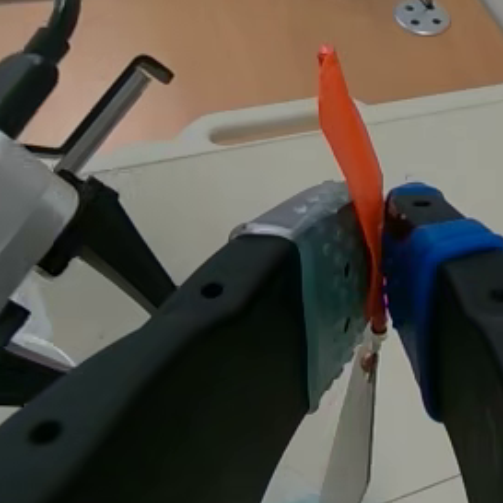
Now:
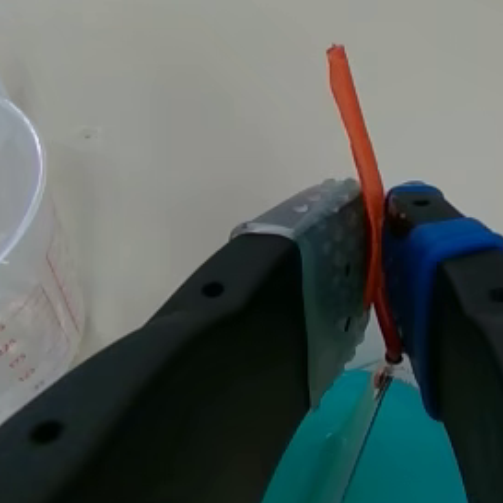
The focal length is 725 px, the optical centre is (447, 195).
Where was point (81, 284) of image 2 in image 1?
hidden
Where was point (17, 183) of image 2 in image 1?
hidden
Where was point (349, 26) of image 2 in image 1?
hidden
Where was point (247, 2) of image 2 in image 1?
[235, 216]
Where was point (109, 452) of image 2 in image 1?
on the gripper
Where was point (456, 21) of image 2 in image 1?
hidden
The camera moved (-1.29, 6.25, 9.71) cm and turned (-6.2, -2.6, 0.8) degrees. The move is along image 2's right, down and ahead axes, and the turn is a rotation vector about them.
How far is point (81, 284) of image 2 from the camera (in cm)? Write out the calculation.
Match in image 1: hidden, so can't triangulate
Depth ≈ 27.1 cm
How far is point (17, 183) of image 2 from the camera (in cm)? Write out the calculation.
Match in image 1: hidden, so can't triangulate
Depth ≈ 22.9 cm
